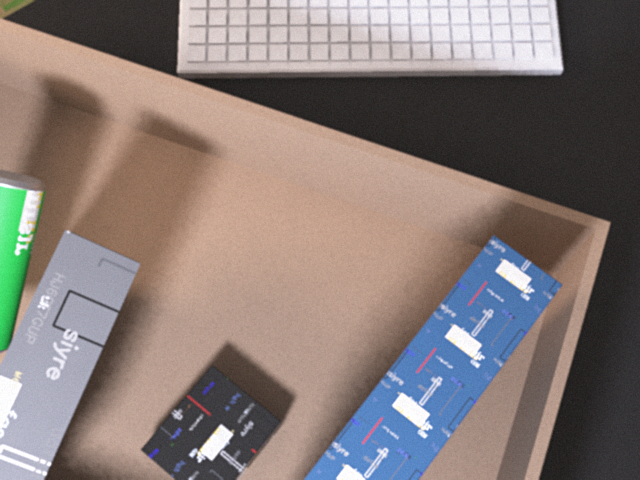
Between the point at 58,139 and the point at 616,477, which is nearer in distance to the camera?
the point at 616,477

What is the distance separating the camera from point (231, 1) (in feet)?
2.86

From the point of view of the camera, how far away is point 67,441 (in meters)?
0.75

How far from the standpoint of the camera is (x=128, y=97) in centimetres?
77.9

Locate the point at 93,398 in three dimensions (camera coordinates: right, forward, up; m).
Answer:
(-0.188, 0.765, -0.132)

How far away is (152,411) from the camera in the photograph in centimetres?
76.2

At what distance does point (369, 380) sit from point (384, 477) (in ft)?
0.71

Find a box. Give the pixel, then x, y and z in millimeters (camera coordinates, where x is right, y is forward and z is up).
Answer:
(212,432), at (-85, 730, -152)

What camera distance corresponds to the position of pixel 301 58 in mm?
853

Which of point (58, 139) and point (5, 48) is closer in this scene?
point (5, 48)

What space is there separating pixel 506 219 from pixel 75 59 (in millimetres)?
370

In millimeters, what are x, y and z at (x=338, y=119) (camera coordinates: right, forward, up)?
(17, 852, 111)

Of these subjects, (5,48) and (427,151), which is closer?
(5,48)

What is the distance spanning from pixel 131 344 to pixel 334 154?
0.24 meters

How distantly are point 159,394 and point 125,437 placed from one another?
44mm

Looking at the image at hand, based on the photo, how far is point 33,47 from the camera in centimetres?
75.3

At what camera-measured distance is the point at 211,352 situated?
30.63 inches

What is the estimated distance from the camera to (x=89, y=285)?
2.103 ft
